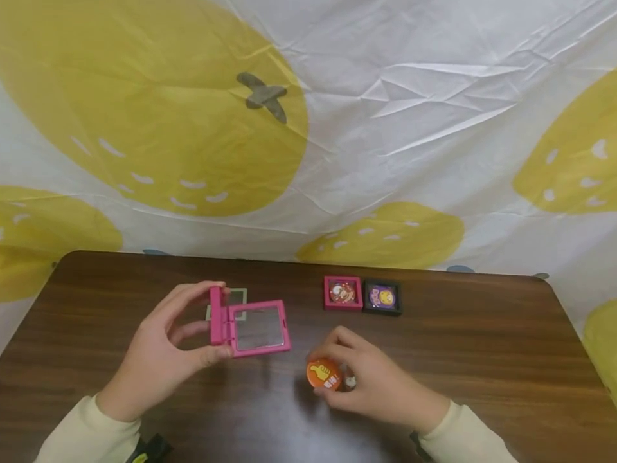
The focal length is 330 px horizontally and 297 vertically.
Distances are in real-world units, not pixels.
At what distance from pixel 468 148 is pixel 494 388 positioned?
0.43 meters

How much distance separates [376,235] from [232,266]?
313 millimetres

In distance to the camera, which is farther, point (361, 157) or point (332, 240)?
point (332, 240)

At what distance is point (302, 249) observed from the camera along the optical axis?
606 millimetres

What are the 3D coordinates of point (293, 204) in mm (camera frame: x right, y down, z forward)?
(-20, -42, 455)

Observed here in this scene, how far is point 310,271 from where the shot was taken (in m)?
0.67

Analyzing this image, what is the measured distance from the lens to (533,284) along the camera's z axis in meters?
0.71

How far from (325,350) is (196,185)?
290mm

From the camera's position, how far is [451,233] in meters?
0.58

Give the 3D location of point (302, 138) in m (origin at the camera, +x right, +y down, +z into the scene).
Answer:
(-0.007, -0.112, 0.359)

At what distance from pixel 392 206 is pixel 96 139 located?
392mm

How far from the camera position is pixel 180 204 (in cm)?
45.5

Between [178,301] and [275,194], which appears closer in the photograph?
[178,301]

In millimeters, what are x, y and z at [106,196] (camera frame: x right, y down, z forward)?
(-297, -57, 475)

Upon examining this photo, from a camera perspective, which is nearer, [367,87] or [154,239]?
[367,87]

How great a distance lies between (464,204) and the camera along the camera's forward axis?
20.24 inches

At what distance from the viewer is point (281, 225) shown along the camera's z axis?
0.50 meters

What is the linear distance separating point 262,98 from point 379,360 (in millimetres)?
342

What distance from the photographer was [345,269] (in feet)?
2.19

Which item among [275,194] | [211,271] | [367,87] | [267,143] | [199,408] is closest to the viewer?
[367,87]

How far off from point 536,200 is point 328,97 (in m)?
0.39

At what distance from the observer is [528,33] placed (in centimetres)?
28.3

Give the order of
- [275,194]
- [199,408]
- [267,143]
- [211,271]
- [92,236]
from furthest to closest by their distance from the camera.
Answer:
[211,271] > [92,236] > [199,408] > [275,194] > [267,143]
